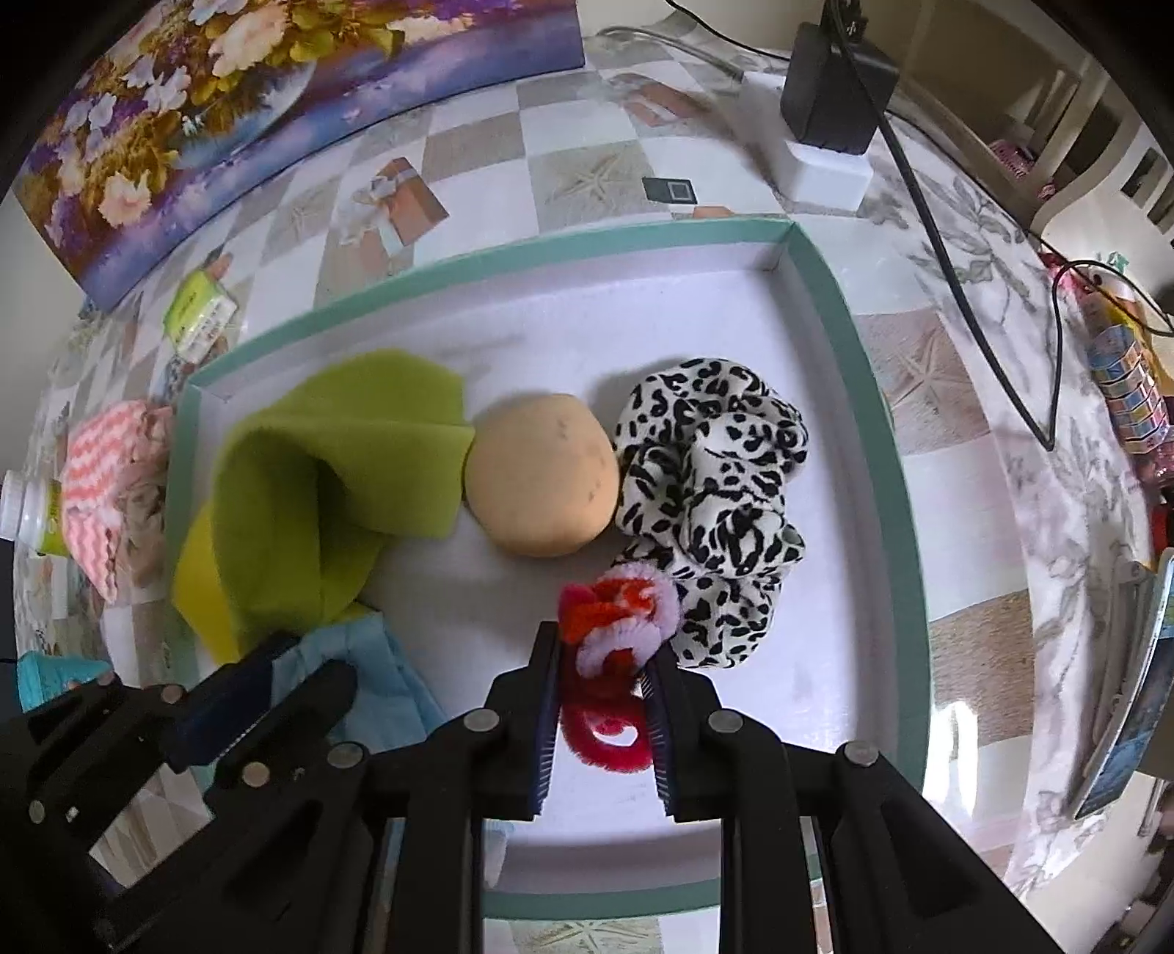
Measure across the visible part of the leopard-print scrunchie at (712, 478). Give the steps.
Real size ≈ 4.8 cm
Edge pixels: (615, 513), (786, 514)
Size in the image = √((786 - 615)² + (514 - 513)²) = 171 px
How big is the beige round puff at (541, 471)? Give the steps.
Real size ≈ 5.0 cm
Edge pixels: (541, 393), (541, 557)
Size in the image = 557 - 393 = 164 px
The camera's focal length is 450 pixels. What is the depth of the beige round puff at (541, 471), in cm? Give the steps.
Depth = focal length · real size / size in the image = 450 · 5.0 / 164 = 13.7 cm
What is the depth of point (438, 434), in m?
0.14
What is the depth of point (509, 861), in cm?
13.2
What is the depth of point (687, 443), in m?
0.12
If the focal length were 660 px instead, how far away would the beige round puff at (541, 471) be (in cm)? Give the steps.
Depth = focal length · real size / size in the image = 660 · 5.0 / 164 = 20.1 cm
